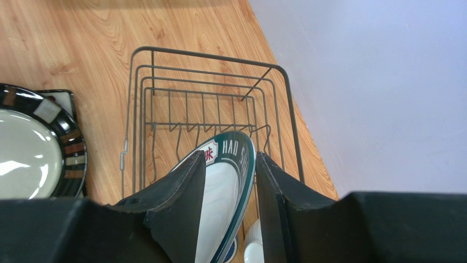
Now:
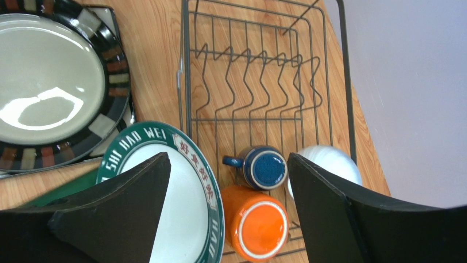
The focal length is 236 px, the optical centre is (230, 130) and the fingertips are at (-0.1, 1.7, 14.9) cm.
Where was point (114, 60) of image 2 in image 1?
[72, 142]
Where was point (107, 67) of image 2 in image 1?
[64, 150]
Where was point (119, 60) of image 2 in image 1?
[76, 142]
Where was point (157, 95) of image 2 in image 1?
[114, 171]
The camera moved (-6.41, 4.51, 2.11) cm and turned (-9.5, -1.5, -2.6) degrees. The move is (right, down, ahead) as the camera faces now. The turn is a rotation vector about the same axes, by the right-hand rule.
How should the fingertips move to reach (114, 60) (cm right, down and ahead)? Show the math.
Same point in image 1: (72, 142)
Lens distortion: small
With the camera's turn undone = (72, 142) rotated by (9.5, 1.5, 2.6) degrees = (80, 96)
Parallax in y = 96 - 60 = 36 px
Pixels from centre = 96 - 130 = -34 px
Depth = (focal length * move down - pixels from centre * move ahead) / parallax = (236 * 4.51 - (-34) * 2.11) / 36 = (1064.36 - (-71.74)) / 36 = 1136.1 / 36 = 31.6 cm
Right of the camera ≈ -15.7 cm
Down from the camera ≈ -9.6 cm
From the fingertips = (right, down, depth) - fingertips = (-15.7, -9.6, 31.6) - (-0.1, 1.7, 14.9) = (-15.6, -11.3, 16.7) cm
Between the fingers? no
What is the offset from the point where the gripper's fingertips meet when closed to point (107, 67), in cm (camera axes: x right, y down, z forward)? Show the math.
Same point in image 1: (64, 150)
Lens distortion: small
With the camera's turn undone = (64, 150) rotated by (9.5, 1.5, 2.6) degrees = (73, 103)
Parallax in y = 103 - 67 = 36 px
Pixels from centre = 103 - 130 = -27 px
Depth = (focal length * move down - pixels from centre * move ahead) / parallax = (236 * 4.51 - (-27) * 2.11) / 36 = (1064.36 - (-56.97)) / 36 = 1121.33 / 36 = 31.1 cm
Right of the camera ≈ -16.4 cm
Down from the camera ≈ -8.4 cm
From the fingertips = (right, down, depth) - fingertips = (-16.4, -8.4, 31.1) - (-0.1, 1.7, 14.9) = (-16.3, -10.1, 16.2) cm
Between the fingers? no
